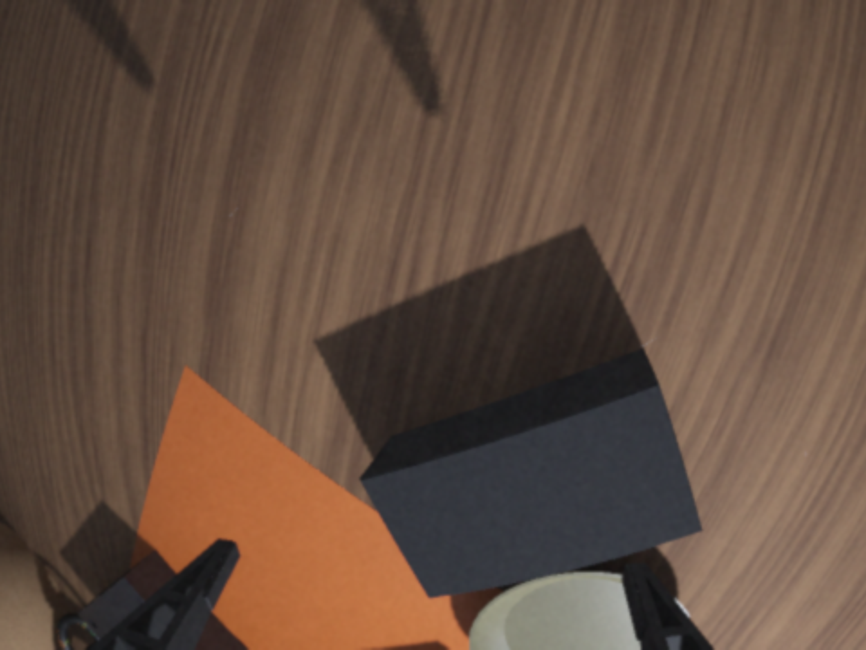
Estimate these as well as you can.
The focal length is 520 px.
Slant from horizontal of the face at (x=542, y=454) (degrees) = 0
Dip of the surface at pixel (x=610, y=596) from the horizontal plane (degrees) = 0
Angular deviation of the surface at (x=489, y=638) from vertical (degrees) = 49
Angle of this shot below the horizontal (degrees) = 69
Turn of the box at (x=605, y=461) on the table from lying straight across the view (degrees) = 25
